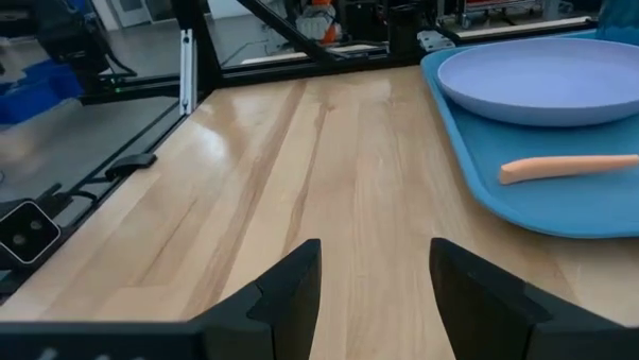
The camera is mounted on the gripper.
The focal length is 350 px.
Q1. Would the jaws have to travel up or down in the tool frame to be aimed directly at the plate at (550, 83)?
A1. In the end effector's frame, the vertical direction toward the plate at (550, 83) is up.

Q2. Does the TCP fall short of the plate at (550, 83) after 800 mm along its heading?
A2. No

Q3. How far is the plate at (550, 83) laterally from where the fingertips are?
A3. For the plate at (550, 83): 25.6 cm to the right.

